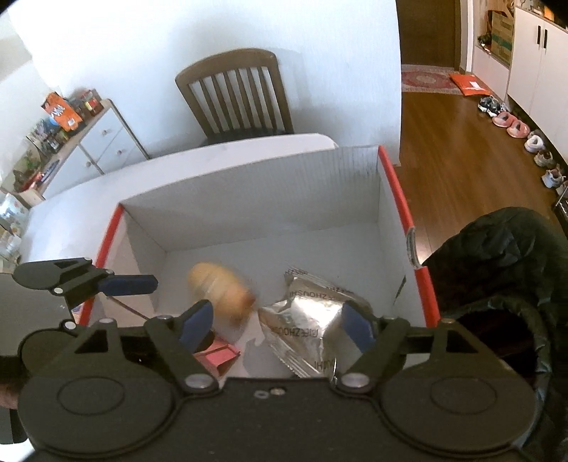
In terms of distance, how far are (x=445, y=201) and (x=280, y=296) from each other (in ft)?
4.062

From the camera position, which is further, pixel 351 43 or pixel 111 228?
pixel 351 43

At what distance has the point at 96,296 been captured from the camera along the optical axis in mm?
206

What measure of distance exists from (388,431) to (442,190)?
144.6cm

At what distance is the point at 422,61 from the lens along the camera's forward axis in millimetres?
1874

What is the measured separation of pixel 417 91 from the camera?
1.705 meters

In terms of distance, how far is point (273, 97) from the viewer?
0.929 metres

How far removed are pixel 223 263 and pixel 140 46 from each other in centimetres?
108.8

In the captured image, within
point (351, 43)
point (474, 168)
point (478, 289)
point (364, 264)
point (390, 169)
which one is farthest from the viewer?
point (474, 168)

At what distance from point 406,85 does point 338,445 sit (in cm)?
247.2

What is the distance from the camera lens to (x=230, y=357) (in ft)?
0.765

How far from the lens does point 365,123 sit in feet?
3.480

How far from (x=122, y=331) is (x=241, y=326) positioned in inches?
7.37

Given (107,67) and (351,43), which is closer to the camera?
(351,43)

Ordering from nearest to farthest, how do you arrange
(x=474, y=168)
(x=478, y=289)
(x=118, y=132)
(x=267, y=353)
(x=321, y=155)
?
(x=321, y=155), (x=267, y=353), (x=478, y=289), (x=118, y=132), (x=474, y=168)

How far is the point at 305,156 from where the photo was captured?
21.9 cm

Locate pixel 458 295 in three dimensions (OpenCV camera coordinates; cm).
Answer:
(27.9, 8.1, 33.7)

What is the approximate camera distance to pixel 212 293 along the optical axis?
0.230m

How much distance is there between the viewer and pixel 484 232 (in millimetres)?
294

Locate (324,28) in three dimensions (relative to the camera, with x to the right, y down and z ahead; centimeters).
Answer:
(16.5, -77.5, 71.6)

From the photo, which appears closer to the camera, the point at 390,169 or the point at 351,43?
the point at 390,169

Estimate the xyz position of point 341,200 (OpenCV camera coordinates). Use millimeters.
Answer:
(63, -43, 260)

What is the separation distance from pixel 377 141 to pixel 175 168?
100.9 cm
